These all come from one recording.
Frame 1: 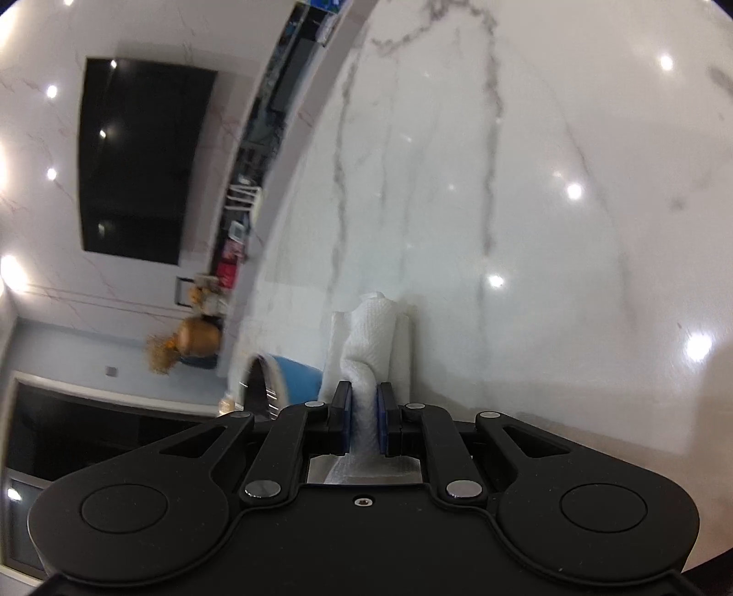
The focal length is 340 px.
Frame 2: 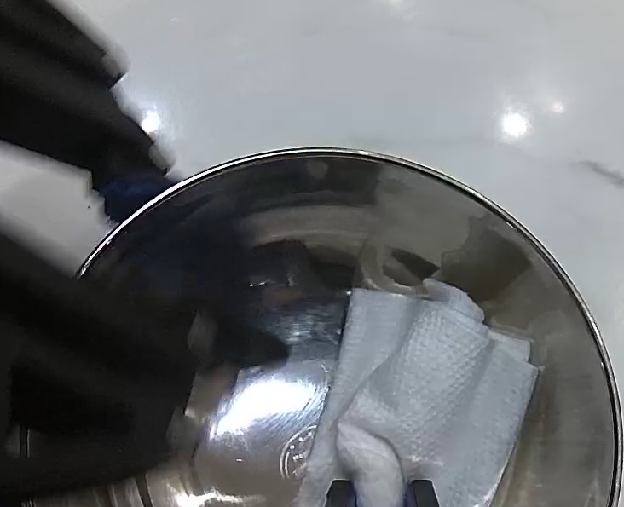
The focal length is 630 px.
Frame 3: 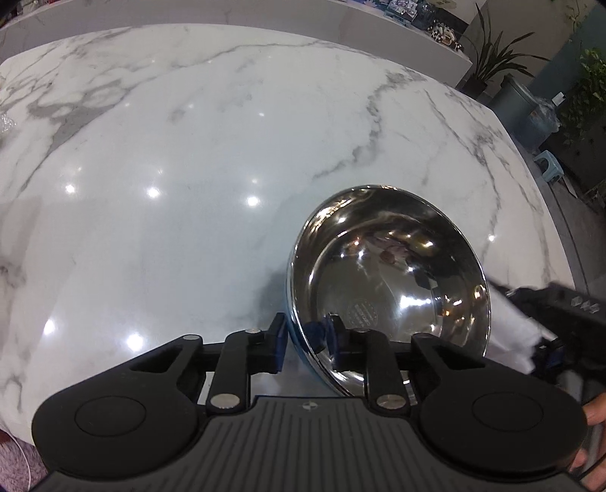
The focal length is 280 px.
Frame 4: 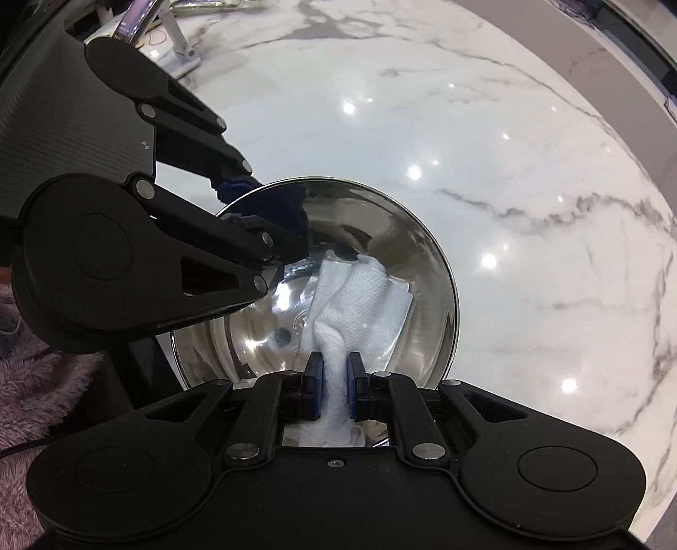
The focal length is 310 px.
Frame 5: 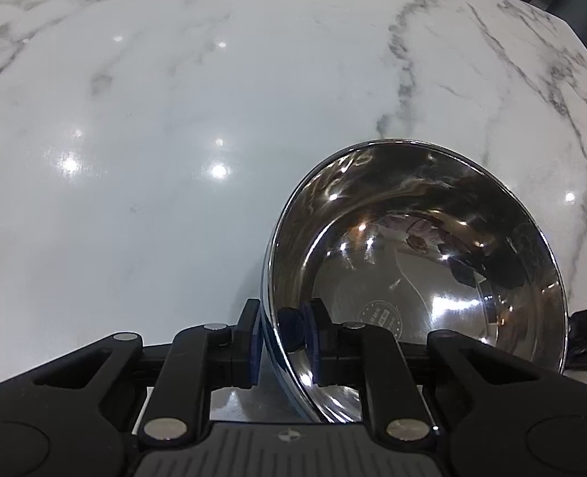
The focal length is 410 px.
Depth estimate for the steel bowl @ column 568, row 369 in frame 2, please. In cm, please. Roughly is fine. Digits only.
14

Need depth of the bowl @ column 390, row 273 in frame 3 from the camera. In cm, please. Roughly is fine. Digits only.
18

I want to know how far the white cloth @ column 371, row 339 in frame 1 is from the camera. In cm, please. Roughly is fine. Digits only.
14

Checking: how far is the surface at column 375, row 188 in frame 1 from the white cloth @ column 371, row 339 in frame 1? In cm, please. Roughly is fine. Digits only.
14

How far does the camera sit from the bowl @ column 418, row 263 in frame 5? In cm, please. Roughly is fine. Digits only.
20

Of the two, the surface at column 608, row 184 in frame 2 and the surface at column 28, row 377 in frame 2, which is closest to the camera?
surface at column 28, row 377 in frame 2

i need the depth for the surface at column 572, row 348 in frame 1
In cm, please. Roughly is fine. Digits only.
10

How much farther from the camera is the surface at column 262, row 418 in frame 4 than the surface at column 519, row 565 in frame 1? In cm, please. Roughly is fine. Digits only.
3

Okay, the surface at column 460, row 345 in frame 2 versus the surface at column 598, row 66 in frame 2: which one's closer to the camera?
surface at column 460, row 345 in frame 2

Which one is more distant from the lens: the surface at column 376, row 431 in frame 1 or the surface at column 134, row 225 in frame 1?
surface at column 134, row 225 in frame 1

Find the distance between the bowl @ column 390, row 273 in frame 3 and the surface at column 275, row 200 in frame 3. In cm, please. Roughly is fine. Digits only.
11

